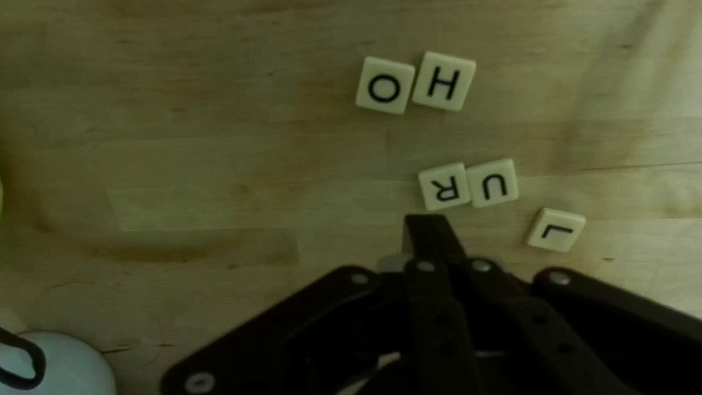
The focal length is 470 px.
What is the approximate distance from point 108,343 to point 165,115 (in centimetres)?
14.9

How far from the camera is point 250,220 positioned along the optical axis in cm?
21.3

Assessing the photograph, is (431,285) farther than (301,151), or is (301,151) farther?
(301,151)

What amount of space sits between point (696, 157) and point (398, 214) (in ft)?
0.390

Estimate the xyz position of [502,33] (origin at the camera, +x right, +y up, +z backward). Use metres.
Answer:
(0.052, 0.057, -0.167)

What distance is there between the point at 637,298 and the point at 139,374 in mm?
262

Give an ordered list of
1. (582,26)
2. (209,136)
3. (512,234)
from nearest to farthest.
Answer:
(582,26), (209,136), (512,234)

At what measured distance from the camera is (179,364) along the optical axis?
89 millimetres

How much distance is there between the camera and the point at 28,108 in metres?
0.186

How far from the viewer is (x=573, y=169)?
0.195 metres

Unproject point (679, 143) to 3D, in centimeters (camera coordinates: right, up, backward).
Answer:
(12.7, 2.1, -18.8)

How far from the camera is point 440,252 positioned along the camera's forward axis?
0.456 ft

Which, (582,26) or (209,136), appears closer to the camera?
(582,26)

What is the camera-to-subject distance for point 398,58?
0.565 feet

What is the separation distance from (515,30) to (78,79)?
162 mm

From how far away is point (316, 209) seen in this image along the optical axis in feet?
0.684

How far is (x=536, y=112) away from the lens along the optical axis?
182mm

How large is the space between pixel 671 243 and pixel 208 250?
209 millimetres

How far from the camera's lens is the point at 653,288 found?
0.228 meters

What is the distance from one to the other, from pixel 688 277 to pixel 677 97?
0.094m

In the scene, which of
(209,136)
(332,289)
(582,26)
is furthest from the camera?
(209,136)

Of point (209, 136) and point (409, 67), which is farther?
point (209, 136)

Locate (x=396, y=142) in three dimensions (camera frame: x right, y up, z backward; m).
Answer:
(0.018, 0.022, -0.190)
